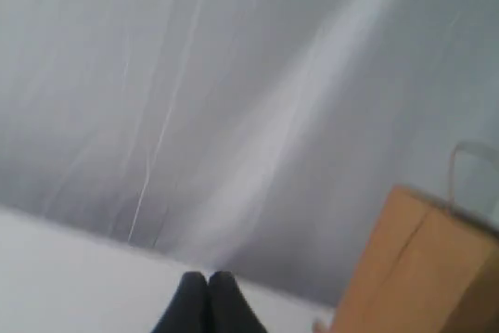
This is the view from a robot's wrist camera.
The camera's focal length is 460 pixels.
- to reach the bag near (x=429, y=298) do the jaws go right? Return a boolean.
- true
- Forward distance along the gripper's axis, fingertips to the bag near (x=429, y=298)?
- approx. 20.2 cm
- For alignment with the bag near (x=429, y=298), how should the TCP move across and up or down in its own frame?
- right 17.5 cm, down 13.6 cm
